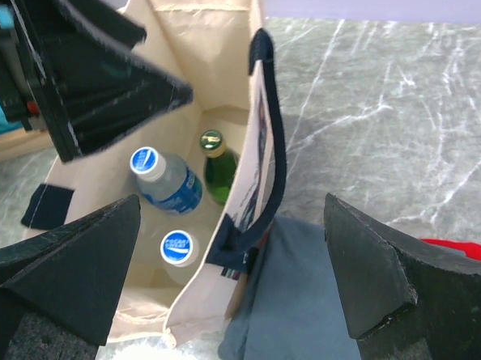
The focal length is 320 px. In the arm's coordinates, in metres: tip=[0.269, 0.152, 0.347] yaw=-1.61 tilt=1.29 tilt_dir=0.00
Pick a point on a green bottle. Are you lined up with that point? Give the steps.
Green bottle: at (221, 158)
Going straight down, the gripper lands at: (271, 268)
Gap right in the picture: about -0.046 m
Gap up in the picture: about 0.110 m
Picture right, in the arm's axes = (cos(yaw), sin(yaw)) = (cos(-1.61), sin(-1.61)) = (-0.039, -0.999)
Picture up, in the arm's axes = (-sin(yaw), cos(yaw)) = (0.999, -0.039)
Move = gap right * picture right + gap up * picture up = -0.046 * (-0.039, -0.999) + 0.110 * (0.999, -0.039) = (0.112, 0.042) m
Goal = tip + move = (0.269, 0.152) + (0.112, 0.042) = (0.381, 0.194) m
Distance to move = sqrt(0.112^2 + 0.042^2) = 0.120 m
Lined up (within 0.02 m)? 0.120 >= 0.02, so no
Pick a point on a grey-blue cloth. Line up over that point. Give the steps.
Grey-blue cloth: at (289, 319)
Going straight down, the gripper lands at: (271, 268)
Gap right in the picture: about 0.019 m
Gap up in the picture: about -0.060 m
Picture right, in the arm's axes = (cos(yaw), sin(yaw)) = (cos(-1.61), sin(-1.61)) = (-0.039, -0.999)
Picture up, in the arm's axes = (-sin(yaw), cos(yaw)) = (0.999, -0.039)
Move = gap right * picture right + gap up * picture up = 0.019 * (-0.039, -0.999) + (-0.060) * (0.999, -0.039) = (-0.061, -0.017) m
Goal = tip + move = (0.269, 0.152) + (-0.061, -0.017) = (0.208, 0.135) m
Distance to move = sqrt((-0.061)^2 + (-0.017)^2) = 0.063 m
Lined up before moving (within 0.02 m)? 0.063 >= 0.02, so no
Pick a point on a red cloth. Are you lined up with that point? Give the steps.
Red cloth: at (473, 250)
Going straight down, the gripper lands at: (271, 268)
Gap right in the picture: about 0.249 m
Gap up in the picture: about 0.018 m
Picture right, in the arm's axes = (cos(yaw), sin(yaw)) = (cos(-1.61), sin(-1.61)) = (-0.039, -0.999)
Picture up, in the arm's axes = (-sin(yaw), cos(yaw)) = (0.999, -0.039)
Move = gap right * picture right + gap up * picture up = 0.249 * (-0.039, -0.999) + 0.018 * (0.999, -0.039) = (0.008, -0.249) m
Goal = tip + move = (0.269, 0.152) + (0.008, -0.249) = (0.277, -0.097) m
Distance to move = sqrt(0.008^2 + (-0.249)^2) = 0.249 m
Lined up (within 0.02 m)? 0.249 >= 0.02, so no
